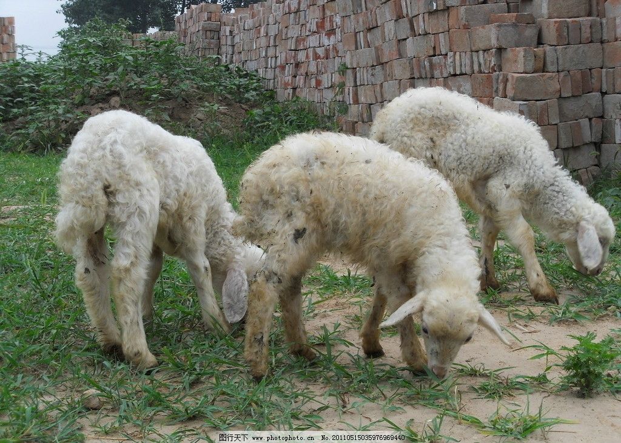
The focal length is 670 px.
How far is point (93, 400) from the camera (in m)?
3.572
